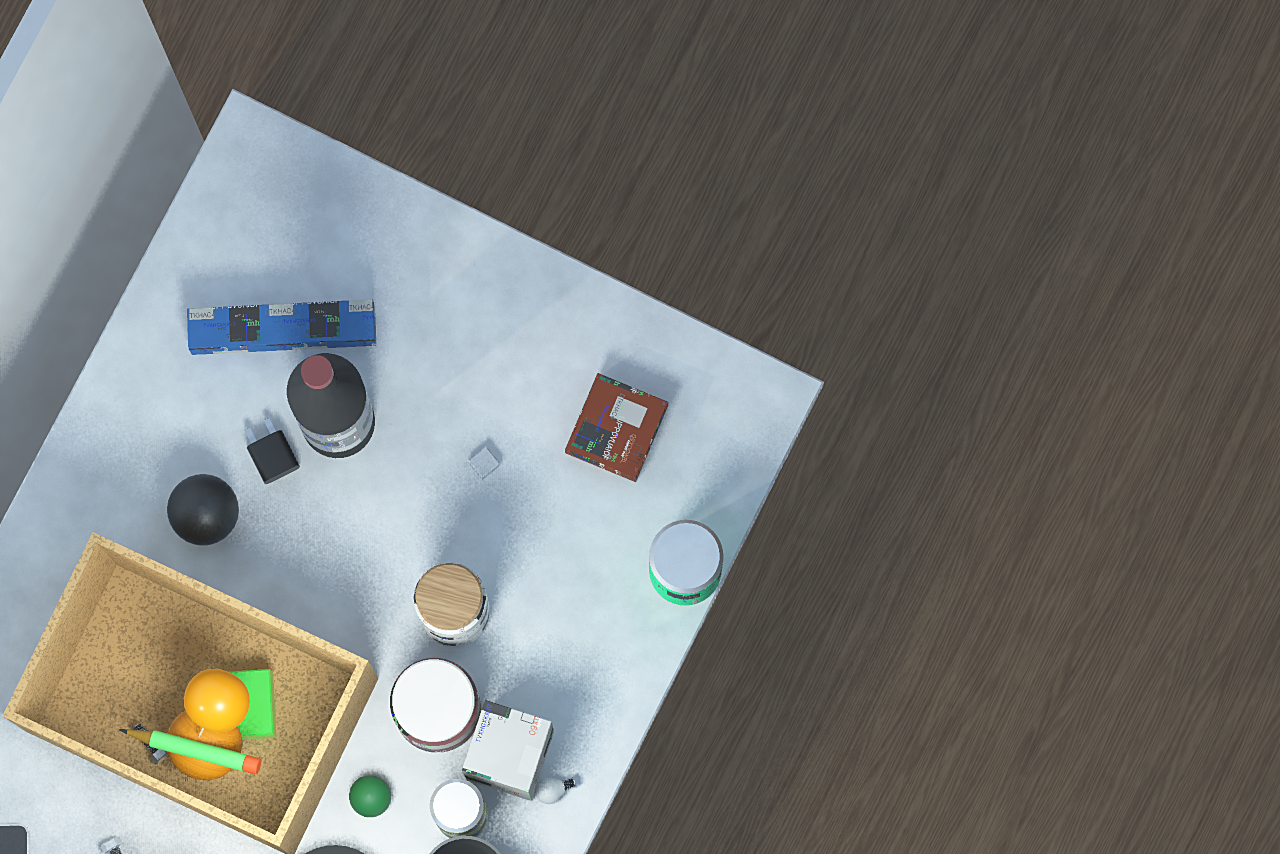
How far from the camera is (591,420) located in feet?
14.46

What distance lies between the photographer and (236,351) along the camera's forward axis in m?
4.44

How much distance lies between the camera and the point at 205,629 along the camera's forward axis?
4.40 metres

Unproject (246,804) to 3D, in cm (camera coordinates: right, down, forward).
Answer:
(-39.8, 38.2, 436.8)

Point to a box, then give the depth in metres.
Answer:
[281, 327], 4.411 metres

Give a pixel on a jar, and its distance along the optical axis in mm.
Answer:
(435, 705), 4286 mm

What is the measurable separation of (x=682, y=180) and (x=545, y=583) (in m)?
0.83

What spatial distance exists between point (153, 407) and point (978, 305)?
1.10 m

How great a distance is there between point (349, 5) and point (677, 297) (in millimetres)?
525

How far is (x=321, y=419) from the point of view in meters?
4.23

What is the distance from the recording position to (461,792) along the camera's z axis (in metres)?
4.24

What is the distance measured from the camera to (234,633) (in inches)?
173.05

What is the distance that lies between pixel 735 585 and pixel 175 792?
3.288 feet

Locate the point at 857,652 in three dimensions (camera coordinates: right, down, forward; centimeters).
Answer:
(25.2, 26.1, 500.1)

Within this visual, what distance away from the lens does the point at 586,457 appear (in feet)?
14.44

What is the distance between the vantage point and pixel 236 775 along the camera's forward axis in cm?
437.2
